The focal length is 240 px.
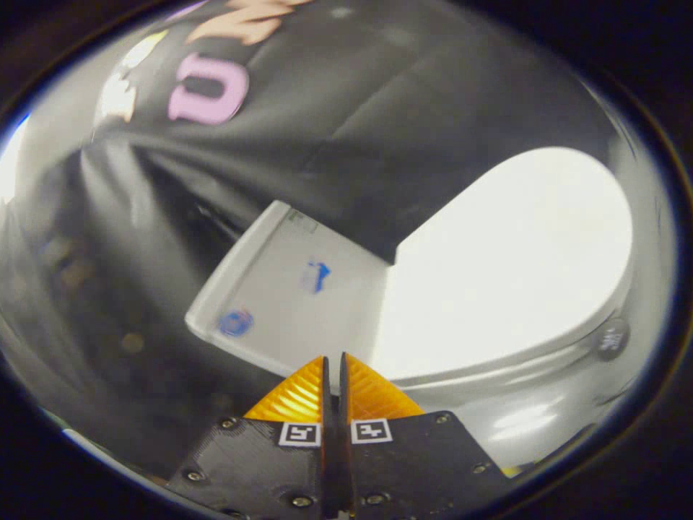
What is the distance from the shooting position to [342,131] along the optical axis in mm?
540

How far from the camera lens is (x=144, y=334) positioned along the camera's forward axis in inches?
18.73

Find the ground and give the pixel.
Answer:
(102, 317)

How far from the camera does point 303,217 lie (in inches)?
19.65

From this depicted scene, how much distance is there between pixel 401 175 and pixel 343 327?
47.8 centimetres

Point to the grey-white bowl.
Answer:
(528, 415)

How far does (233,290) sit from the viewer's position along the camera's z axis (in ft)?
1.038

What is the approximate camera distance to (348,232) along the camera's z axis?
821 millimetres

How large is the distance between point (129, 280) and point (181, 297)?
21.6cm

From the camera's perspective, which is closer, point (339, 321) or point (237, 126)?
point (339, 321)

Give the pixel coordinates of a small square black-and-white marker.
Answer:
[299,433]

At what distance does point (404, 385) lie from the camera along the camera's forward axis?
287 millimetres

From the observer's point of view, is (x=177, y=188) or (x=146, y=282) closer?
(x=146, y=282)

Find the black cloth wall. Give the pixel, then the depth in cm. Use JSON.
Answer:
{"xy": [326, 94], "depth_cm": 45.8}

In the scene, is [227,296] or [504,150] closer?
[227,296]

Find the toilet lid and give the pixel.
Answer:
[514,260]

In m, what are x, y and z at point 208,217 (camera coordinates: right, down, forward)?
(-0.477, -0.175, 0.713)

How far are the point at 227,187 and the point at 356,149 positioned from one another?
46.1cm

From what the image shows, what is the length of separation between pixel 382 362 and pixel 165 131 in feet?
3.740

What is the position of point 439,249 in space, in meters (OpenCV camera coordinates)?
(0.172, -0.023, 0.412)

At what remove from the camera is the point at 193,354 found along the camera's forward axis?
0.535 metres

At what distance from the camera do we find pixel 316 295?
0.395 m
